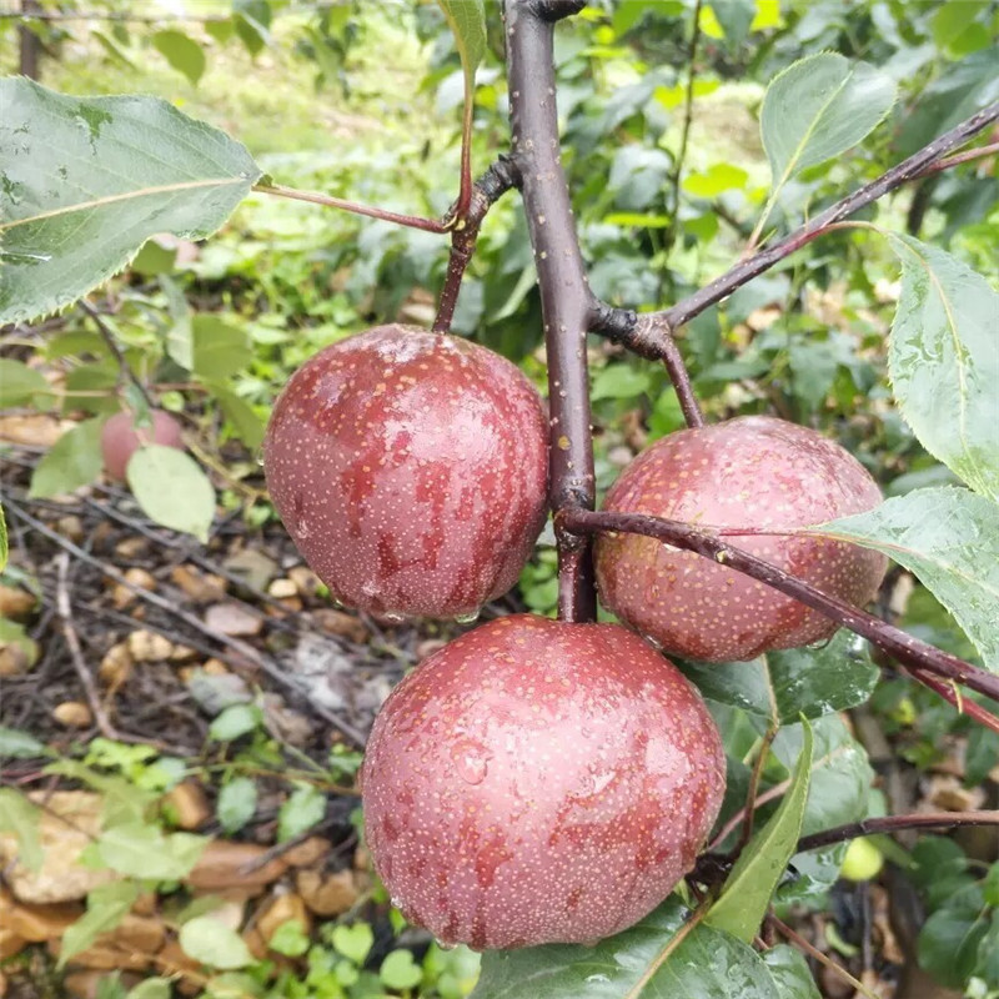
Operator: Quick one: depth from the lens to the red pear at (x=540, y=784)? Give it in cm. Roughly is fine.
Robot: about 32 cm
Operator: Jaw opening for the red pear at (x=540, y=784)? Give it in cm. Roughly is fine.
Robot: about 8 cm
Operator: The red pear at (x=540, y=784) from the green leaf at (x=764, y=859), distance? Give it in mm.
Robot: about 64 mm
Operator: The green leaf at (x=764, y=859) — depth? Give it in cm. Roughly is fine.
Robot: about 34 cm
